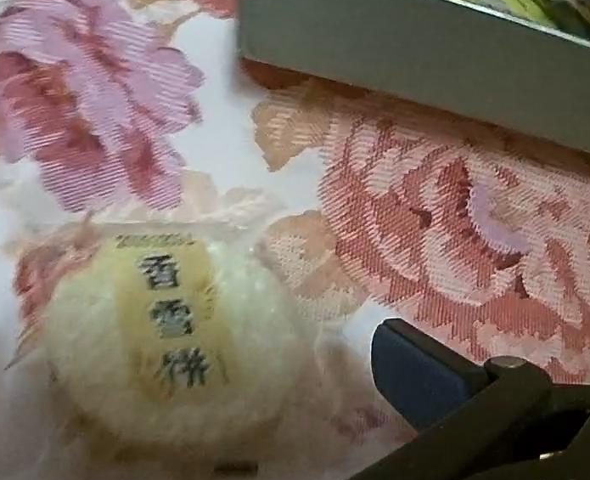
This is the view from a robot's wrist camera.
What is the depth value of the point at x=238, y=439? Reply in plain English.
15.6 centimeters or so.
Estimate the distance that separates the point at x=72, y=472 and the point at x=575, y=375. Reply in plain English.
My estimate is 16.3 centimeters.
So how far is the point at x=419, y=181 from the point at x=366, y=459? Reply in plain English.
9.8 centimeters or so.
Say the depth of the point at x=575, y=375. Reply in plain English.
It's 20.3 centimeters away.
